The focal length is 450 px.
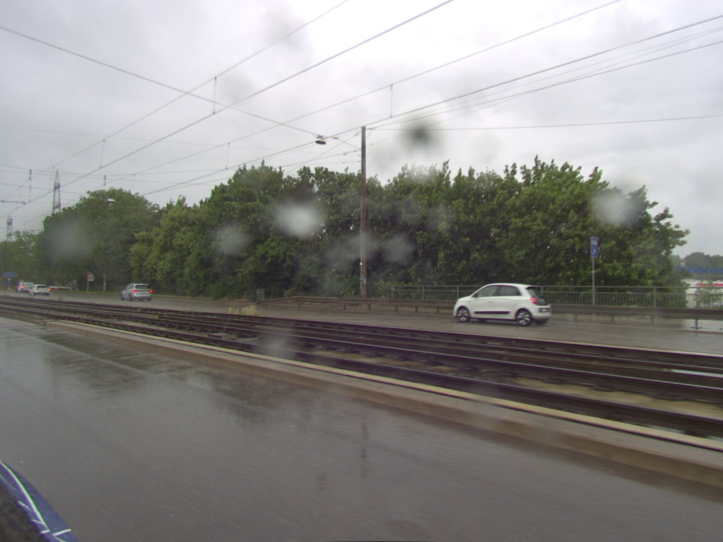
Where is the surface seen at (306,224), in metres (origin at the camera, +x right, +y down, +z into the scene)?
(-4.33, -3.53, 35.72)

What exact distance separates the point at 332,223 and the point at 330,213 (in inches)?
59.2

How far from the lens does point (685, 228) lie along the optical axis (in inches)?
873

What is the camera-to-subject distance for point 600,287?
22445 millimetres

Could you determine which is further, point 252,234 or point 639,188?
point 252,234

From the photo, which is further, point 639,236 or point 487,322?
point 639,236

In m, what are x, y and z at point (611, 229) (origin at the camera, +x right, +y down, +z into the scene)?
(12.10, -1.94, 21.25)

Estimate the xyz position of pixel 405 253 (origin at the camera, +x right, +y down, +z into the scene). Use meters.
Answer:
(3.32, -1.29, 33.88)

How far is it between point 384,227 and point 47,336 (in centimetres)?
2224

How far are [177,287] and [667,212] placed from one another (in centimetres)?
4820

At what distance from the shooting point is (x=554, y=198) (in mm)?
23867

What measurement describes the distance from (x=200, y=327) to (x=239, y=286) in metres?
28.9

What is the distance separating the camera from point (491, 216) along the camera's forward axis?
2755cm

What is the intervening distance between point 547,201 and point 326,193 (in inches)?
746

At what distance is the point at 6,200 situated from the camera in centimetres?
2542

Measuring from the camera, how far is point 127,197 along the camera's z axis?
7517cm

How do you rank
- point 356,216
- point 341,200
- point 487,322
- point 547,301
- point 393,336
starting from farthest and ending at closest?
1. point 341,200
2. point 356,216
3. point 487,322
4. point 547,301
5. point 393,336

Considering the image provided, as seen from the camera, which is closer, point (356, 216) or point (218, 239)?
point (356, 216)

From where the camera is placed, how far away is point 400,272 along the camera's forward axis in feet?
103

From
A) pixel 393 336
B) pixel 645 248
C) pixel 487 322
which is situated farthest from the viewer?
pixel 645 248

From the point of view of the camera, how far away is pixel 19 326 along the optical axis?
596 inches

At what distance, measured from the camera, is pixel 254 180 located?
4430 cm

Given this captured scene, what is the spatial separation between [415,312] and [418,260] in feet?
49.0
